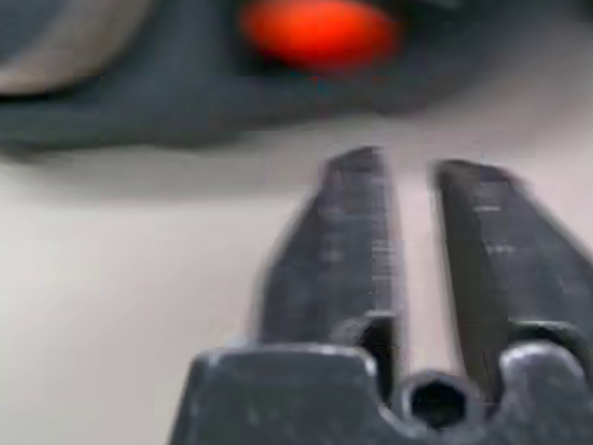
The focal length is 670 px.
What distance separates point [327, 201] from point [364, 320]?
1: 1 cm
2: 2 cm
2
Give me the depth of point [527, 219].
1: 3 cm
2: 4 cm
3: 8 cm
4: 5 cm
3
From this vantage point, how far off is point [332, 175]?
1: 21 cm
2: 10 cm
2
Seen from the camera, which is farther off, point [55, 102] or point [347, 342]?
1: point [347, 342]
2: point [55, 102]
2
distance from camera to point [327, 201]?
1: 13 cm
2: 19 cm
3: 6 cm
4: 9 cm
4
distance from camera to point [364, 320]?
1: 12 cm
2: 7 cm
2
How far does the camera sit from point [53, 78]?
1: 14 cm
2: 6 cm
1
Say how far point [347, 342] is from point [527, 219].
1: 8 cm
2: 3 cm
3: 5 cm
2
